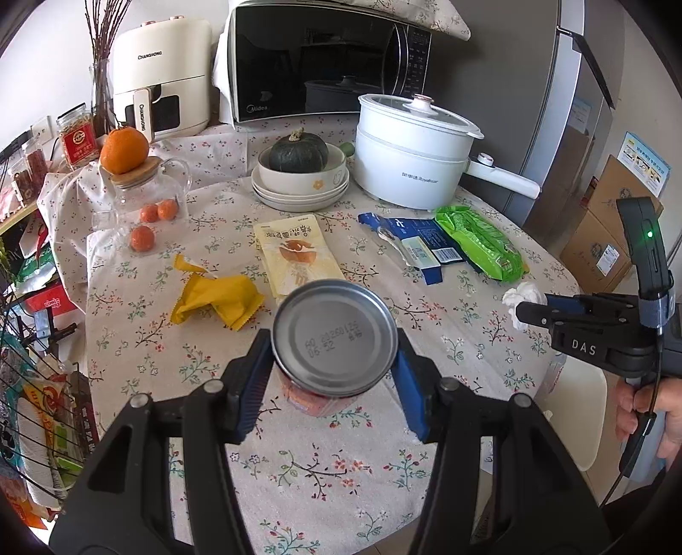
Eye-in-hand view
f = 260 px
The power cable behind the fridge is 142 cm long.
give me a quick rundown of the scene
It's a kitchen-type setup with a table under a floral cloth, holding a white pot, stacked bowls with a dark green squash, a glass jug and several packets. A microwave and a white air fryer sit at the back next to a grey fridge. A gripper is around a can in front, and a hand holds a second gripper device on the right.

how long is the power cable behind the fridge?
The power cable is 142 cm long.

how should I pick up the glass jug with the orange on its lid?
Take the orange off first, then grip gently.

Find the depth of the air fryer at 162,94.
0.358 metres.

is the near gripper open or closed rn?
It's partly open, with its two fingers on either side of a can.

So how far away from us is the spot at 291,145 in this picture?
0.384 metres.

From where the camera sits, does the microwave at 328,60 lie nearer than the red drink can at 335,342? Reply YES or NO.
NO.

